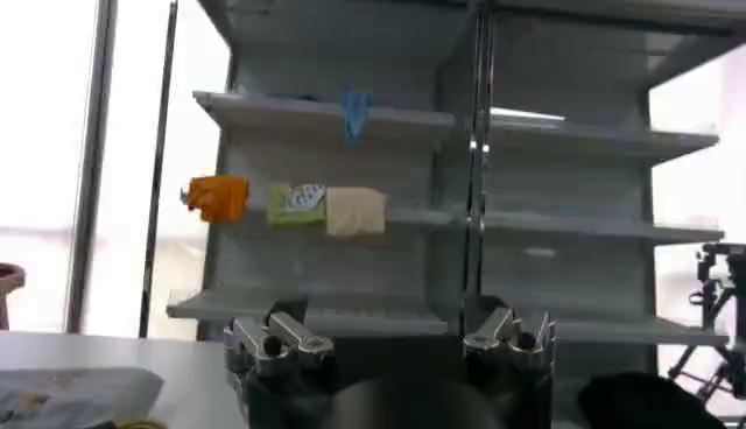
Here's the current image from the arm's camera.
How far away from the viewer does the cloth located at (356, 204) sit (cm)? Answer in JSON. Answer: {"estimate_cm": 125.8}
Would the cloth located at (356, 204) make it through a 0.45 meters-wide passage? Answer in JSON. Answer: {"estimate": true}
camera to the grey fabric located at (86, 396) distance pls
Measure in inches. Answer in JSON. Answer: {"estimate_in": 17.9}
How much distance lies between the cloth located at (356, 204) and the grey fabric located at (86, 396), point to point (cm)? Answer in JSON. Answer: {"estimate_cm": 88.9}
